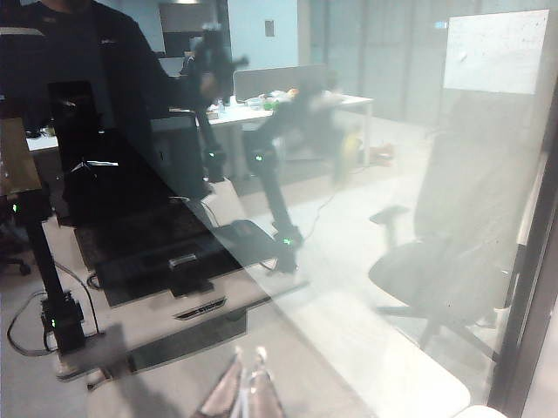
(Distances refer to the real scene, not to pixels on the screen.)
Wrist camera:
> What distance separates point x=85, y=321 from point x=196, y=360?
337 millimetres
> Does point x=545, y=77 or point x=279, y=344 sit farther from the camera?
point x=279, y=344
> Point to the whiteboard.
x=499, y=48
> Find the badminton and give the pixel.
no badminton visible
